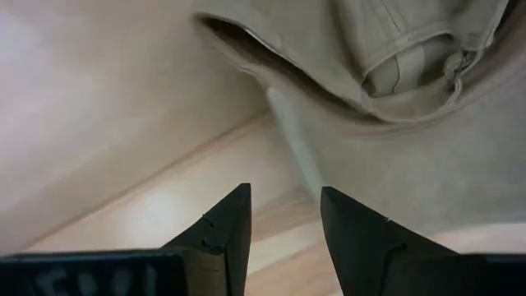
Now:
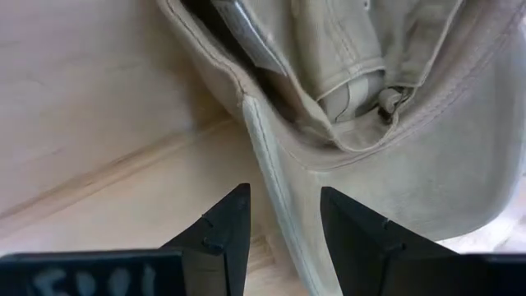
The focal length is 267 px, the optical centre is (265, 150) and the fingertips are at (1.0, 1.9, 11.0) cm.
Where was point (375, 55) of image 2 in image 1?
[431, 21]
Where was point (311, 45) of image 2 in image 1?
[351, 26]
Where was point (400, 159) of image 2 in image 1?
[473, 125]
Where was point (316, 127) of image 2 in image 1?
[350, 103]
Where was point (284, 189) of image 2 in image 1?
[311, 169]
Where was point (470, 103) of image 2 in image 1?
out of view
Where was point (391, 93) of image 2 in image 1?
[454, 58]
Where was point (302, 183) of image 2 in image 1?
[341, 156]
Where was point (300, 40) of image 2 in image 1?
[343, 23]
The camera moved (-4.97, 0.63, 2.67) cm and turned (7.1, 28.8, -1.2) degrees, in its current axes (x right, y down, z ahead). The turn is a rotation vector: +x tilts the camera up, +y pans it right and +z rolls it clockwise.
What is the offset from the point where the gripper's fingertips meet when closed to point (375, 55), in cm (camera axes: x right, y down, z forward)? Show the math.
Match in image 1: (431, 21)
Lens distortion: small
Corrected for the turn = (431, 21) rotated by (-7.1, -28.8, 1.2) degrees = (278, 77)
Shift in x = 278 - 375 = -97 px
Pixels from centre = 278 - 265 = 13 px
Depth = (focal length · move right - pixels from centre · move ahead) / shift = (267 · (-4.97) - 13 · 2.67) / (-97) = (-1326.99 - 34.71) / (-97) = -1361.7 / (-97) = 14.0 cm
Right of the camera = (x - centre x) · depth / focal length = (375 - 265) · 14.0 / 267 = 5.8 cm
Down from the camera = (y - centre y) · depth / focal length = (55 - 150) · 14.0 / 267 = -5.0 cm
From the fingertips = (right, down, depth) - fingertips = (5.8, -5.0, 14.0) - (1.0, 1.9, 11.0) = (4.8, -6.9, 3.0) cm
Between the fingers? no
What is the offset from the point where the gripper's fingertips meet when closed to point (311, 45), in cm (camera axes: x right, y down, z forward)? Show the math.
Match in image 1: (351, 26)
Lens distortion: small
Corrected for the turn = (351, 26) rotated by (-7.1, -28.8, 1.2) degrees = (215, 68)
Shift in x = 215 - 311 = -96 px
Pixels from centre = 215 - 265 = -50 px
Depth = (focal length · move right - pixels from centre · move ahead) / shift = (267 · (-4.97) - (-50) · 2.67) / (-96) = (-1326.99 - (-133.5)) / (-96) = -1193.49 / (-96) = 12.4 cm
Right of the camera = (x - centre x) · depth / focal length = (311 - 265) · 12.4 / 267 = 2.1 cm
Down from the camera = (y - centre y) · depth / focal length = (45 - 150) · 12.4 / 267 = -4.9 cm
From the fingertips = (right, down, depth) - fingertips = (2.1, -4.9, 12.4) - (1.0, 1.9, 11.0) = (1.1, -6.8, 1.4) cm
Between the fingers? no
